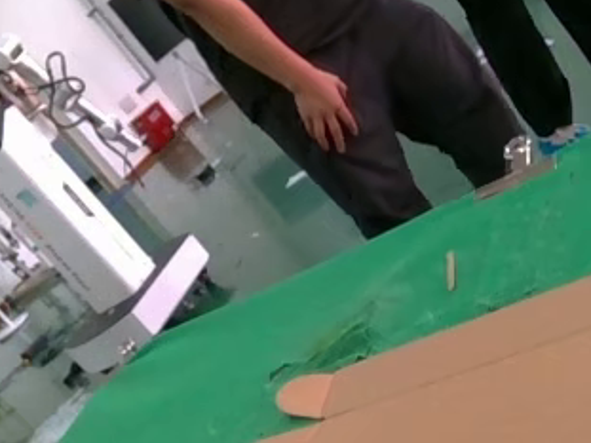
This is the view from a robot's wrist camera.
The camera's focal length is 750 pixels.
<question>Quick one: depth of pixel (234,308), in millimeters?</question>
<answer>about 804 mm</answer>
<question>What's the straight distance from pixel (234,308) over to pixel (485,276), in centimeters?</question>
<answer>about 35.0 cm</answer>
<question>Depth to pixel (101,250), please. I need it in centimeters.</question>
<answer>about 306.0 cm</answer>
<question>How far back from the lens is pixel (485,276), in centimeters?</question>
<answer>about 52.1 cm</answer>
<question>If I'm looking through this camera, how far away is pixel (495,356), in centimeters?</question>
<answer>about 43.1 cm</answer>
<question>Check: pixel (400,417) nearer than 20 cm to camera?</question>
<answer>no</answer>
